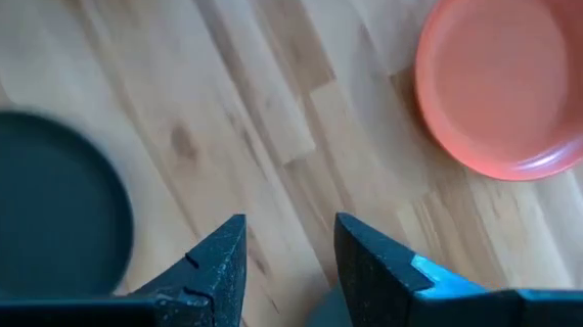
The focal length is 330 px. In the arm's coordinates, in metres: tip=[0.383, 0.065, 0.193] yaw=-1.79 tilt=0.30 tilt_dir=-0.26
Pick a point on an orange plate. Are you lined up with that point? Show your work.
Orange plate: at (499, 66)
Going straight down, the gripper lands at: (270, 178)
Error right in the image: about 0.217 m
Error up in the image: about 0.106 m
Image right, in the arm's axes = (cos(yaw), sin(yaw)) = (cos(-1.79), sin(-1.79)) = (-0.217, -0.976)
Image up, in the arm's axes = (-sin(yaw), cos(yaw)) = (0.976, -0.217)
Move = error right * image right + error up * image up = 0.217 * (-0.217, -0.976) + 0.106 * (0.976, -0.217) = (0.056, -0.235) m
Target = tip + move = (0.383, 0.065) + (0.056, -0.235) = (0.439, -0.170) m
Distance to move = sqrt(0.056^2 + (-0.235)^2) = 0.242 m
Lined up (within 0.02 m)? 0.242 >= 0.02, so no
